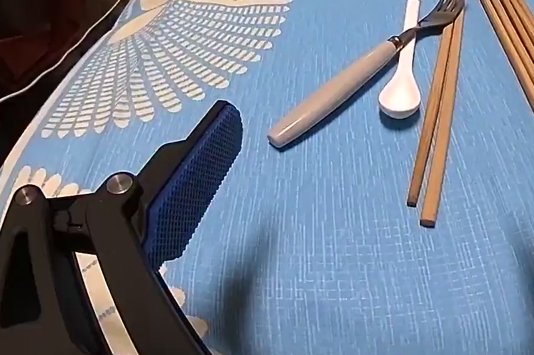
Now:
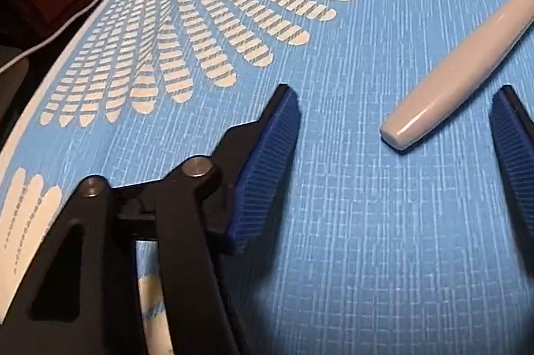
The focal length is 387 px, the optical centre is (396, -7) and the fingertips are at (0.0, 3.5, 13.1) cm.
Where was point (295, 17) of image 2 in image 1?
[220, 71]
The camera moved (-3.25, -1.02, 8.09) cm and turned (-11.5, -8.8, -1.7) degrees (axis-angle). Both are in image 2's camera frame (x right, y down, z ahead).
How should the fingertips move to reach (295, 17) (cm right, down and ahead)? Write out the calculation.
Same point in image 1: (220, 71)
Lens distortion: too large to triangulate
Depth ≈ 15.8 cm
Right of the camera = (x - centre x) × depth / focal length = (295 - 396) × 15.8 / 387 = -4.1 cm
Down from the camera = (y - centre y) × depth / focal length = (17 - (-7)) × 15.8 / 387 = 1.0 cm
From the fingertips = (right, down, depth) - fingertips = (-4.1, 1.0, 15.8) - (0.0, 3.5, 13.1) = (-4.1, -2.5, 2.7) cm
Would closing now pinch that exact spot? no
